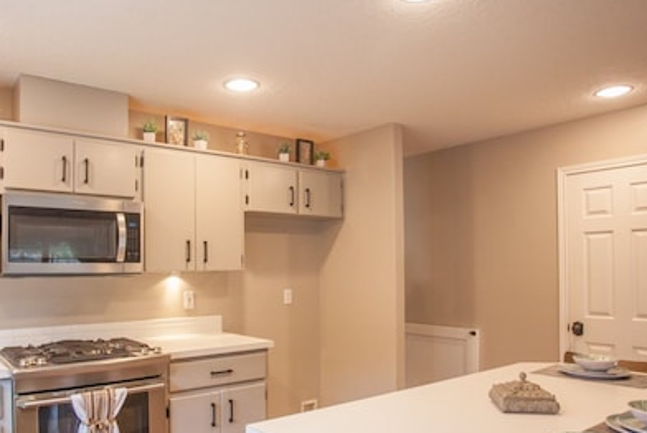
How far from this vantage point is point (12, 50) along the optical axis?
233 centimetres

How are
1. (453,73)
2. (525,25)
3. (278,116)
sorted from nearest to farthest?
1. (525,25)
2. (453,73)
3. (278,116)

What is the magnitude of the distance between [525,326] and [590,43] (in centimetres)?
219

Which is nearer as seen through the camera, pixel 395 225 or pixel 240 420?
pixel 240 420

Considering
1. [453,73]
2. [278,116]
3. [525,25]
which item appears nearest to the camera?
[525,25]

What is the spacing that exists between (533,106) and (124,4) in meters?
2.61

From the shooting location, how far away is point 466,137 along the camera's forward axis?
14.2ft

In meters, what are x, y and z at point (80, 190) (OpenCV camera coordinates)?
(-1.35, -0.14, 2.73)

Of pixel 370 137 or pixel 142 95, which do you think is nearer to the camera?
pixel 142 95

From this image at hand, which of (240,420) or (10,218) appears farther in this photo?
(240,420)

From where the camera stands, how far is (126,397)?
2.44 m

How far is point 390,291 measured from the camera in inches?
146

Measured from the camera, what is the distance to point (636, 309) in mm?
3581

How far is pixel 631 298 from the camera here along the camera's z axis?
3604mm

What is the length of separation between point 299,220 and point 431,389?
7.80ft

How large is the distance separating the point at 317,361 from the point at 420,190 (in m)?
1.80

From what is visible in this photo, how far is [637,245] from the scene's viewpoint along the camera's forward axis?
11.8ft

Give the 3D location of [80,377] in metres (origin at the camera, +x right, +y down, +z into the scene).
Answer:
(-1.18, 0.78, 2.32)

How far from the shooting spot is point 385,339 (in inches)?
145

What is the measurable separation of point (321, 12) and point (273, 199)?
169 cm

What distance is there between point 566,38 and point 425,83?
722 millimetres

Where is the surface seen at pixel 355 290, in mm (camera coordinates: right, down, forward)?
(232, 570, 3963)

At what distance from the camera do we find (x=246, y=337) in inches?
132
